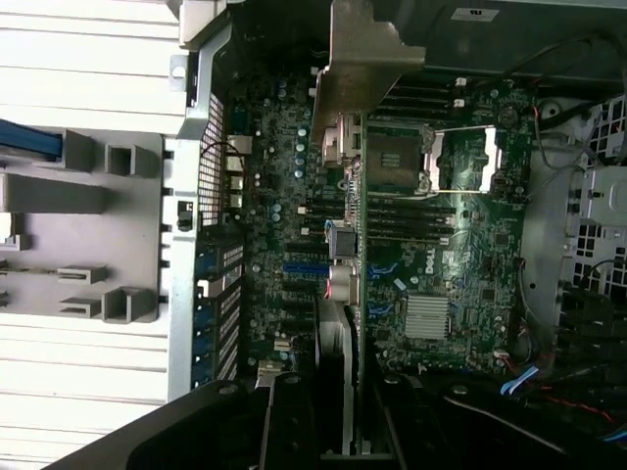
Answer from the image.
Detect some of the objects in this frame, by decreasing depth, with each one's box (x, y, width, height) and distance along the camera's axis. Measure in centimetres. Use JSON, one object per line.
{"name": "blue plastic part", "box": [283, 262, 46, 14], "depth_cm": 40.3}
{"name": "silver heat sink", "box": [405, 295, 44, 45], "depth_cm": 40.1}
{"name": "blue plastic part", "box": [368, 304, 26, 12], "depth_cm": 40.1}
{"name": "green motherboard", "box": [227, 70, 307, 303], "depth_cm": 40.1}
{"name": "blue plastic part", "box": [367, 262, 31, 17], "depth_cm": 40.0}
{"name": "blue plastic part", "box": [231, 107, 17, 28], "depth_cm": 38.9}
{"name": "blue plastic part", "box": [0, 119, 63, 43], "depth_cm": 36.1}
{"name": "blue plastic part", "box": [501, 366, 39, 30], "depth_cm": 31.5}
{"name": "blue plastic part", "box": [191, 363, 23, 25], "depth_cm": 29.7}
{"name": "blue plastic part", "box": [192, 337, 22, 19], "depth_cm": 29.2}
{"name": "blue plastic part", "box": [194, 305, 21, 25], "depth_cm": 29.0}
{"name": "blue plastic part", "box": [195, 252, 22, 25], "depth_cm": 28.6}

